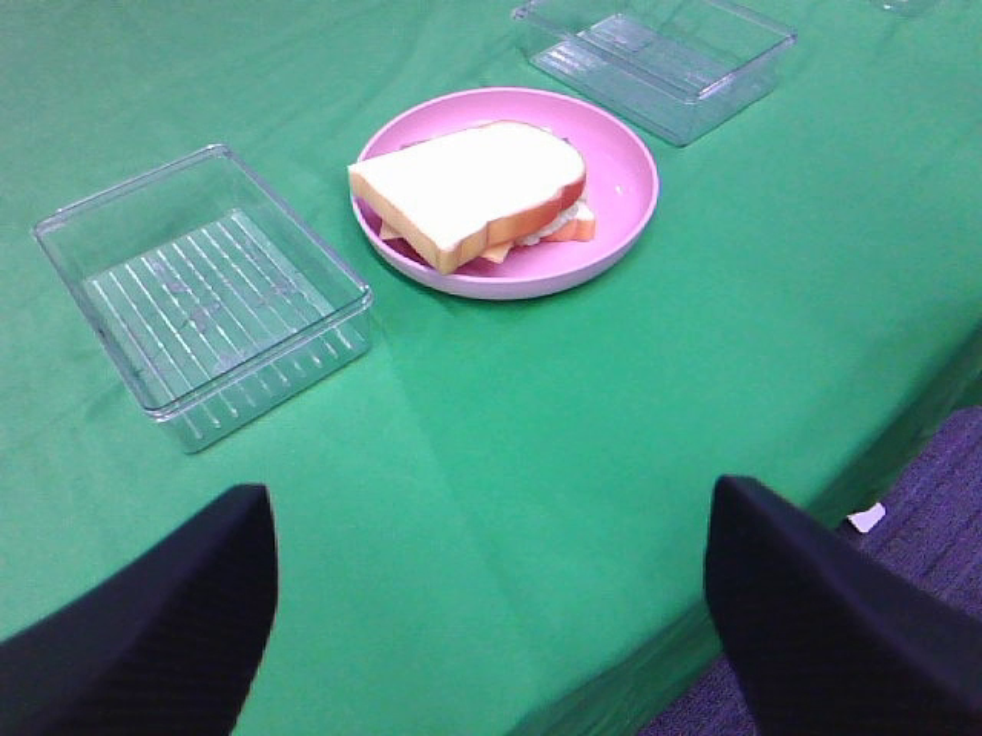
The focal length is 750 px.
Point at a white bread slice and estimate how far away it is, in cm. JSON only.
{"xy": [462, 192], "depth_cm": 48.4}
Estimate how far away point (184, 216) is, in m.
0.534
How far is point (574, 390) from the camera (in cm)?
44.1
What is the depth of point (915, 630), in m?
0.076
